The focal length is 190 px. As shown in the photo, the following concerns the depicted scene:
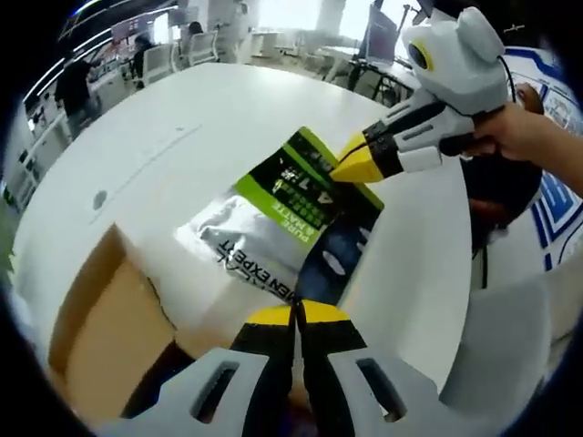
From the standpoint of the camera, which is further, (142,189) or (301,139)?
(142,189)

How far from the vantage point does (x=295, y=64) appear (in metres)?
3.171

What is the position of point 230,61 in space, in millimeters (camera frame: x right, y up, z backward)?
(-1148, 2650, -2326)

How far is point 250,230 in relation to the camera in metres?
0.130

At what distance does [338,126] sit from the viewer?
36.3 centimetres

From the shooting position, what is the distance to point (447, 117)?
93mm

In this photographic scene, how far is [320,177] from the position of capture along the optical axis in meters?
0.176

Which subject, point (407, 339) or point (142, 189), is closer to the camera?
point (407, 339)

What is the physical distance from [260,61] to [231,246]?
15.265ft

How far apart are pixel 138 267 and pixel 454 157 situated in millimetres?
735

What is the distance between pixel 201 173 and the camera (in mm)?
249

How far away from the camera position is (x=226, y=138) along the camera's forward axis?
0.297 m

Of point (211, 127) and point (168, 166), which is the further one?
point (211, 127)

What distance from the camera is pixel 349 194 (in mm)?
182

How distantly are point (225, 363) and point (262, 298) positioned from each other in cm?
13.2

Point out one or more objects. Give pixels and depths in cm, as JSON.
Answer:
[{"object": "soft pouch", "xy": [281, 218], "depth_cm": 14.6}]

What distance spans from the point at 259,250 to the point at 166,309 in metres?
0.134

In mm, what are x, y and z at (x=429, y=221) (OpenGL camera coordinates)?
(211, -7, -258)
